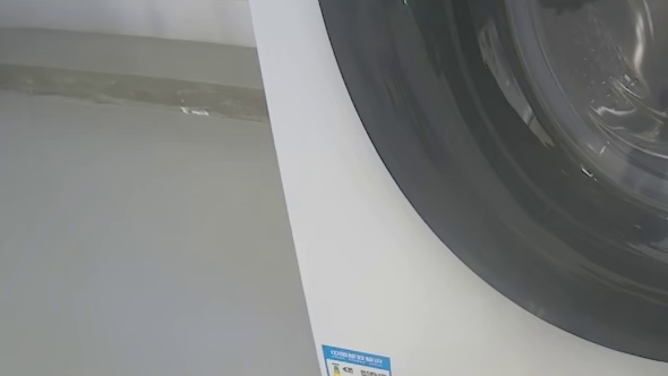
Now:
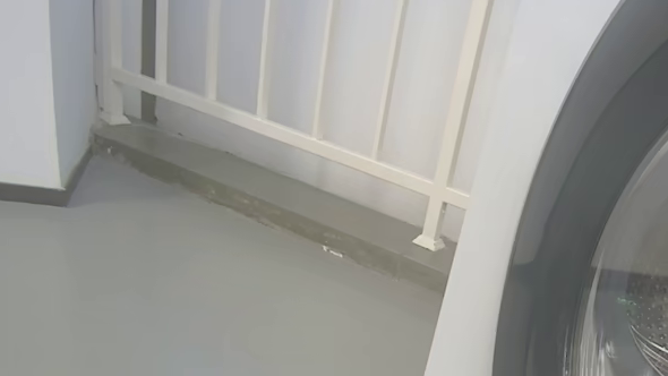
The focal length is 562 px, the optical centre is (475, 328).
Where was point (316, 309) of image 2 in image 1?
[196, 188]
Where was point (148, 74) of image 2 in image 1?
out of view
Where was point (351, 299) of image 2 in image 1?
[237, 164]
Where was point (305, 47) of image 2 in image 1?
out of view
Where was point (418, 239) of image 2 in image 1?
hidden
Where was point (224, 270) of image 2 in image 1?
[73, 172]
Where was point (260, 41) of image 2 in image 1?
out of view
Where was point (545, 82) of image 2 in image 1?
out of view
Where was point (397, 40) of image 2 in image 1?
out of view
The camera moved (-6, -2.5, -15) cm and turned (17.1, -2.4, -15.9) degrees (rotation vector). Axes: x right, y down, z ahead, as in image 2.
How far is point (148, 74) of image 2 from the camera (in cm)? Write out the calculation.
Match in image 1: out of view, so can't triangulate
Estimated depth ≈ 148.4 cm
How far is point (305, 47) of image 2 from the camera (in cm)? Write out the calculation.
Match in image 1: out of view, so can't triangulate
Estimated depth ≈ 130.9 cm
